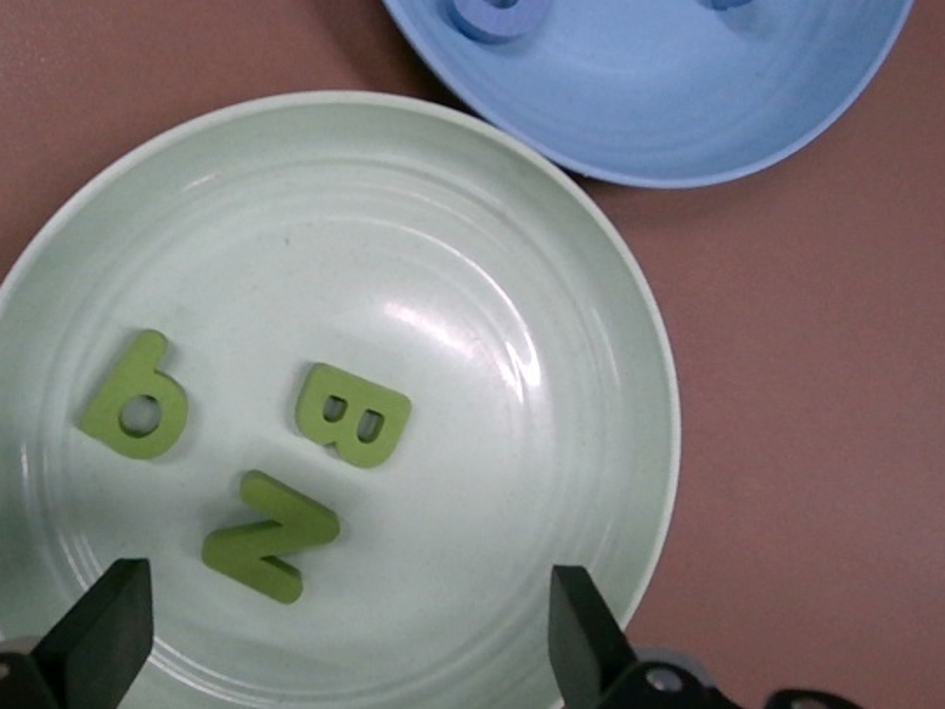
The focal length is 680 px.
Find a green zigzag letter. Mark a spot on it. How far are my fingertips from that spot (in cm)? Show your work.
Where the fingertips would meet: pixel (352, 596), depth ≈ 16.4 cm
Green zigzag letter: pixel (243, 552), depth ≈ 19.1 cm
Forward = object depth - fingertip depth = 19.1 - 16.4 = 2.7 cm
Right of the fingertips ≈ -3.2 cm
Down from the fingertips ≈ -0.2 cm
Total distance = √(forward² + right² + down²) = √(2.7² + (-3.2)² + (-0.2)²) = 4.2 cm
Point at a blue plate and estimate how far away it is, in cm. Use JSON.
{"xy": [640, 84], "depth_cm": 21.8}
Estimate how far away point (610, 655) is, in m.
0.115
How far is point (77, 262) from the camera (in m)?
0.168
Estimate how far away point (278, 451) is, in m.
0.199
